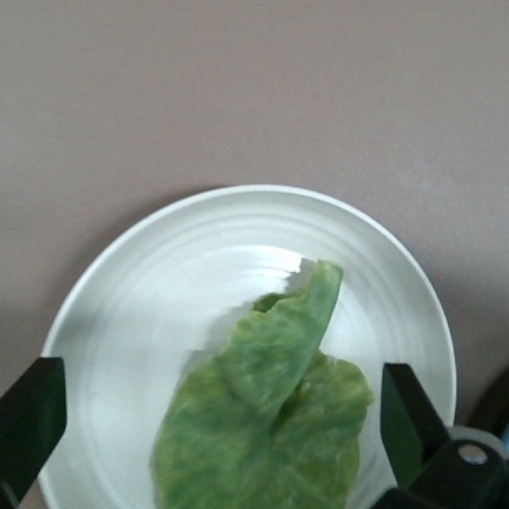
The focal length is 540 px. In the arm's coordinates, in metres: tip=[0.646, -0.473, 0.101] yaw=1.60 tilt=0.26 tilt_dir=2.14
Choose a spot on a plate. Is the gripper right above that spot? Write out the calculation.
Plate: at (162, 296)
Spot straight below the gripper: (192, 323)
Offset right in the picture ~ -0.014 m
Offset up in the picture ~ 0.014 m
Picture right, in the arm's axes = (cos(yaw), sin(yaw)) = (cos(1.60), sin(1.60)) = (-0.029, 1.000)
Picture up, in the arm's axes = (-sin(yaw), cos(yaw)) = (-1.000, -0.029)
Move = offset right * picture right + offset up * picture up = -0.014 * (-0.029, 1.000) + 0.014 * (-1.000, -0.029) = (-0.014, -0.014) m
New position = tip + move = (0.646, -0.473) + (-0.014, -0.014) = (0.632, -0.487) m
Length of the move = sqrt((-0.014)**2 + (-0.014)**2) = 0.01980 m
Lined up (within 0.02 m)? 0.01980 < 0.02, so yes
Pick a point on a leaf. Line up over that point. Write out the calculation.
Leaf: at (261, 427)
Spot straight below the gripper: (192, 323)
Offset right in the picture ~ 0.031 m
Offset up in the picture ~ -0.049 m
Picture right, in the arm's axes = (cos(yaw), sin(yaw)) = (cos(1.60), sin(1.60)) = (-0.029, 1.000)
Picture up, in the arm's axes = (-sin(yaw), cos(yaw)) = (-1.000, -0.029)
Move = offset right * picture right + offset up * picture up = 0.031 * (-0.029, 1.000) + (-0.049) * (-1.000, -0.029) = (0.048, 0.032) m
New position = tip + move = (0.646, -0.473) + (0.048, 0.032) = (0.694, -0.441) m
Length of the move = sqrt(0.048**2 + 0.032**2) = 0.058 m
Lined up before the move (within 0.02 m)? 0.058 >= 0.02, so no
